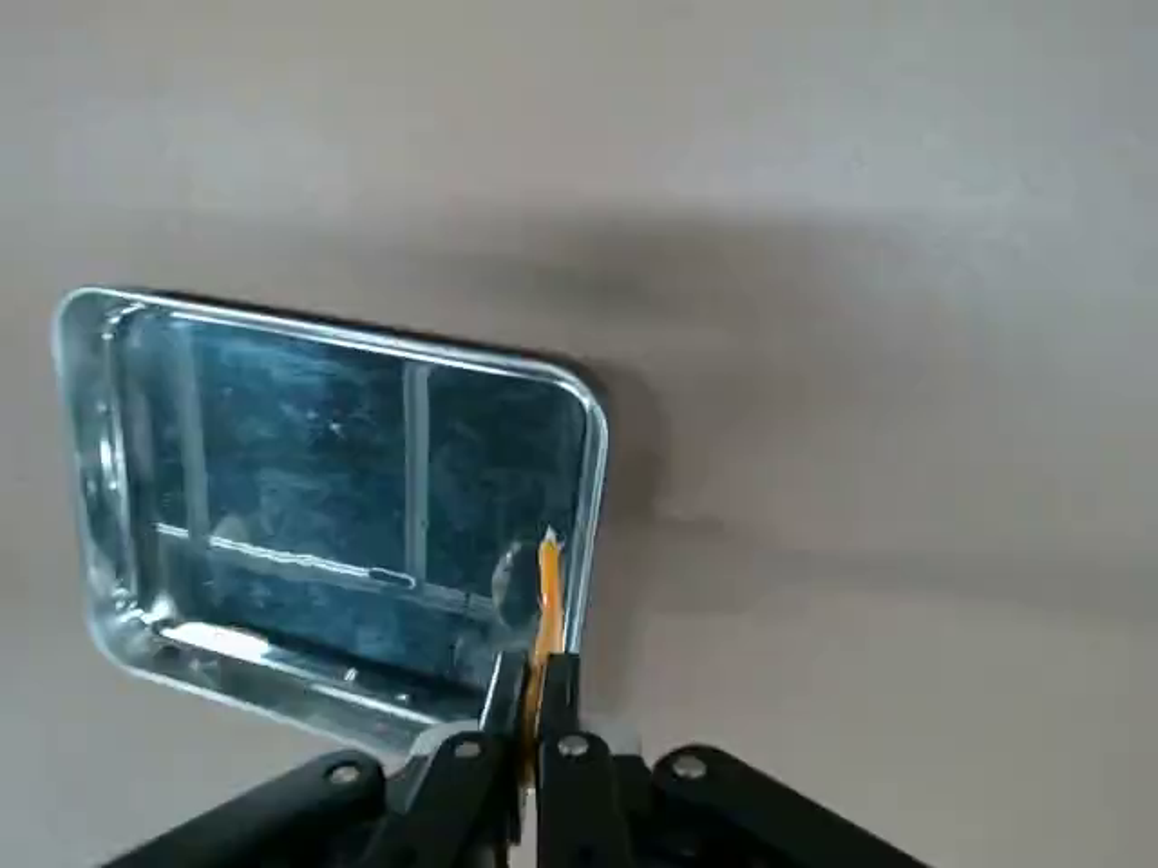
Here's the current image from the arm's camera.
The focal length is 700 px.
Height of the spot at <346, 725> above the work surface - 17 mm
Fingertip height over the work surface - 143 mm
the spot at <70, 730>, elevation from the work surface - 0 mm
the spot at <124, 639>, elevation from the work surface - 17 mm
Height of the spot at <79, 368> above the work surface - 19 mm
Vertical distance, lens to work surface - 271 mm
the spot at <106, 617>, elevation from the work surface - 18 mm
